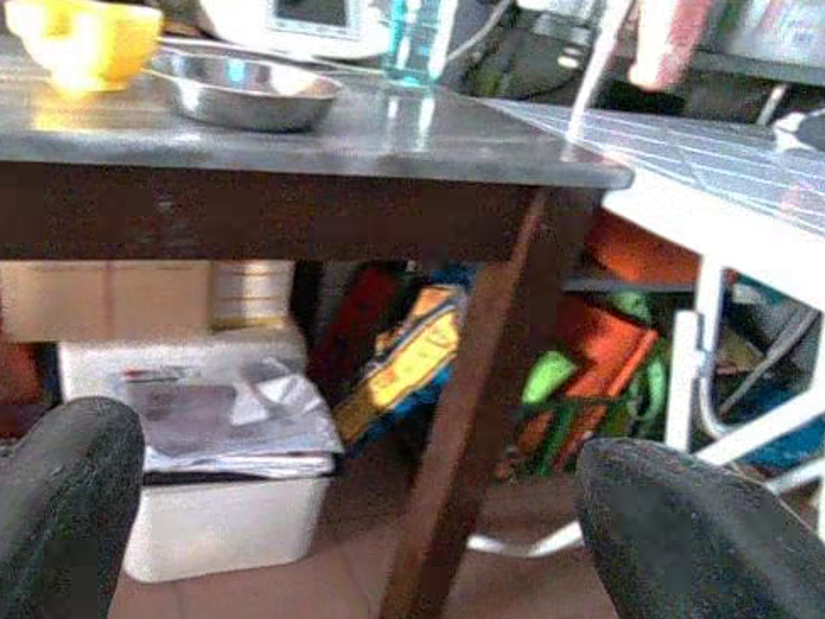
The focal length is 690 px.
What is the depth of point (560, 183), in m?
0.58
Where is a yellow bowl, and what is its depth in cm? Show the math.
Pixel: (90, 43)
Edges: (24, 45), (156, 45)
Size in pixels = 156 - 24 = 132 px
Actual size ~ 10.0 cm
Distance = focal length * actual size / size in pixels = 690 * 10.0 / 132 = 52.3 cm
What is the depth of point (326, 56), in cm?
84.9
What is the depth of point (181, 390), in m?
1.02
